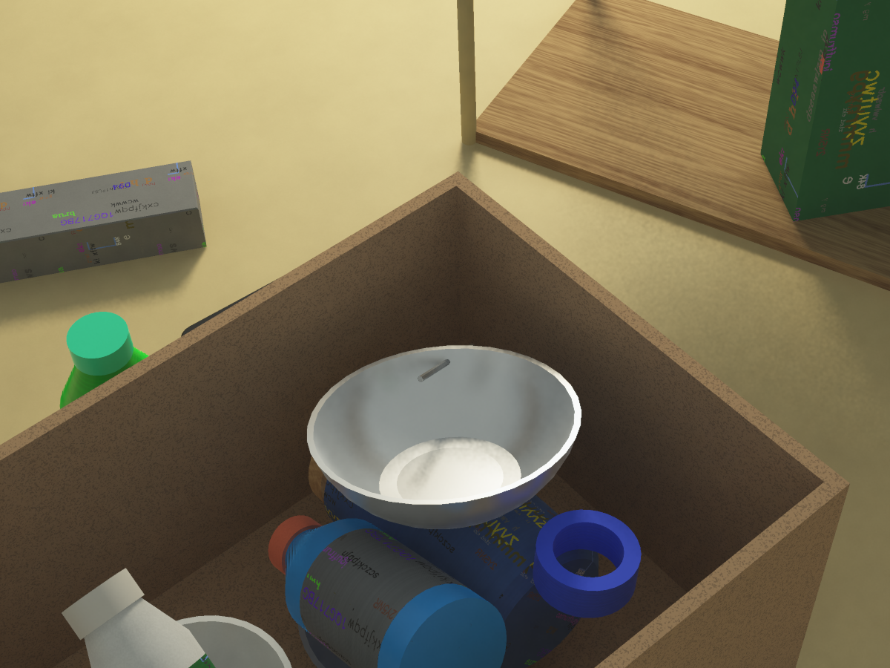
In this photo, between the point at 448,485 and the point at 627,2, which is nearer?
the point at 448,485

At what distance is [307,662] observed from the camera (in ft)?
2.541

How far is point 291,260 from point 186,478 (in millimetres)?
245

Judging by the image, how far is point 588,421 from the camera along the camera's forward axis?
0.782 meters

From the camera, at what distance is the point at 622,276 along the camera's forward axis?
3.113ft

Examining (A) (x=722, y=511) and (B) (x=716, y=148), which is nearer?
(A) (x=722, y=511)

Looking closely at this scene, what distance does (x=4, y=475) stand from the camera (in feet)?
2.185

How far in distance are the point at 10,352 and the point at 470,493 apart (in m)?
0.367

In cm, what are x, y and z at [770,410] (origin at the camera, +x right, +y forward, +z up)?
(19.1, 87.5, -4.5)

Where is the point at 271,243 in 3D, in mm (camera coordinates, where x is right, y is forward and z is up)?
(-114, 979, 59)

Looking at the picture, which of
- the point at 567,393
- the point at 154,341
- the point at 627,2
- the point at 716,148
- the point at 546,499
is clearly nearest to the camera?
the point at 567,393

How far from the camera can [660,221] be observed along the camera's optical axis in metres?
0.980

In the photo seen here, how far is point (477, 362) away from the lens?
741 mm

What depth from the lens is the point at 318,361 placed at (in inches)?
30.46

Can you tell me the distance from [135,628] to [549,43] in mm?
637

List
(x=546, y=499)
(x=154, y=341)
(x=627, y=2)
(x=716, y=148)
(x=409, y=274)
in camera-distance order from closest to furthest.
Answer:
(x=409, y=274)
(x=546, y=499)
(x=154, y=341)
(x=716, y=148)
(x=627, y=2)

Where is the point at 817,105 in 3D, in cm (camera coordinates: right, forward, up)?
(22.2, 88.6, 13.6)

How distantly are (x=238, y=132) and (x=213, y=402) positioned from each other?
0.363m

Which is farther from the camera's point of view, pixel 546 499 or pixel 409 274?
pixel 546 499

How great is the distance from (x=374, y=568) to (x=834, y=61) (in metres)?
0.417

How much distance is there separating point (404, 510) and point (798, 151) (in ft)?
1.370

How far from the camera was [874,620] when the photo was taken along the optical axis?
783 millimetres

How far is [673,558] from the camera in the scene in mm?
786
